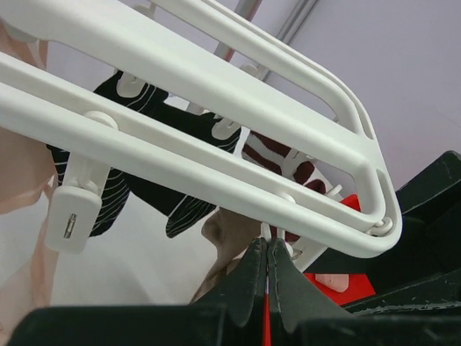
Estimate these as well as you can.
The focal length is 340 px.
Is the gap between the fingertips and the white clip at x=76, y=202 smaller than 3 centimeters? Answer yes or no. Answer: No.
